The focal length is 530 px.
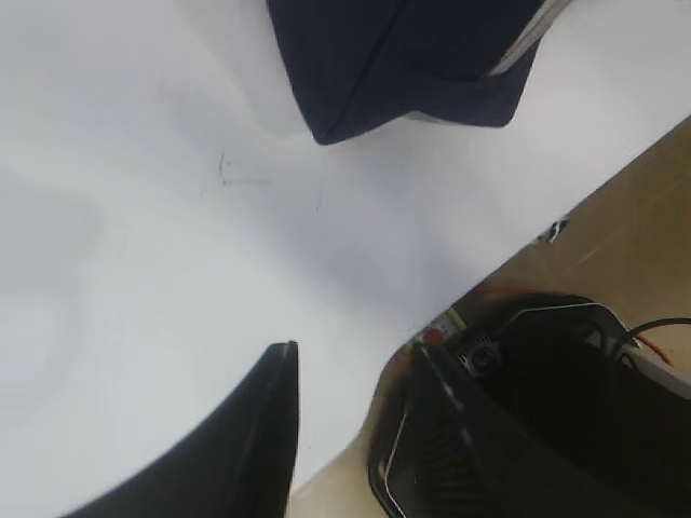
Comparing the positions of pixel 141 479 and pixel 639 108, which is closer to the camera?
pixel 141 479

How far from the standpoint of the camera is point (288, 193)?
0.372 meters

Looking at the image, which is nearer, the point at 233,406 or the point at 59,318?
the point at 233,406

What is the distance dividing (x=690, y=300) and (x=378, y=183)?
103.9cm

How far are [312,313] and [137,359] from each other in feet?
0.406

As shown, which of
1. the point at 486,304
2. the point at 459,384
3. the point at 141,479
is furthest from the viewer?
the point at 486,304

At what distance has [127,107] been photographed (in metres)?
0.388

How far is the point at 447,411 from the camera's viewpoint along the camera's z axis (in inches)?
3.46

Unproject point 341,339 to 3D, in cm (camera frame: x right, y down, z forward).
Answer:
(-0.3, 6.9, 37.3)

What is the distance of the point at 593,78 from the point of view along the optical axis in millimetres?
384

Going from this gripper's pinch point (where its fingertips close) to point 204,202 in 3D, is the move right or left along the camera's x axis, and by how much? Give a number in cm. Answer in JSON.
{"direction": "left", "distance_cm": 10.1}

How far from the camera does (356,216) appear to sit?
371 millimetres

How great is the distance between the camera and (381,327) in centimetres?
37.3

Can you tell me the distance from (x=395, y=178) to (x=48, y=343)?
0.268 metres

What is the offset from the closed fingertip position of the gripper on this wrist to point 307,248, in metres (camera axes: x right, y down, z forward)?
(-0.029, -0.027, 0.251)

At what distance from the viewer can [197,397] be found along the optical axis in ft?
1.201

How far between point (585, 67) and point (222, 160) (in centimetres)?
26.7

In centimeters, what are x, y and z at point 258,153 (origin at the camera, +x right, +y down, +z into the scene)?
(-6.1, -6.2, 37.5)

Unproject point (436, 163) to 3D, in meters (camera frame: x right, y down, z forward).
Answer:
(0.064, -0.054, 0.371)

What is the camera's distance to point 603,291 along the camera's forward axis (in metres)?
1.116

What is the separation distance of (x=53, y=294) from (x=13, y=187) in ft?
0.273

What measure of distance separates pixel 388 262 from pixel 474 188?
0.262ft

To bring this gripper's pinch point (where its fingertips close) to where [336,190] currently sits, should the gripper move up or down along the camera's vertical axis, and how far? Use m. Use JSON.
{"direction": "up", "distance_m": 0.067}

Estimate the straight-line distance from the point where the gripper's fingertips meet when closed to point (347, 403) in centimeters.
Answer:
26.2

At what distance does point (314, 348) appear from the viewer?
1.221 feet

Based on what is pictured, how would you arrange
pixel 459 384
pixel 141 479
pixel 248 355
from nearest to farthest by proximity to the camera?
pixel 141 479, pixel 459 384, pixel 248 355

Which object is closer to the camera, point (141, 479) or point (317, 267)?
point (141, 479)
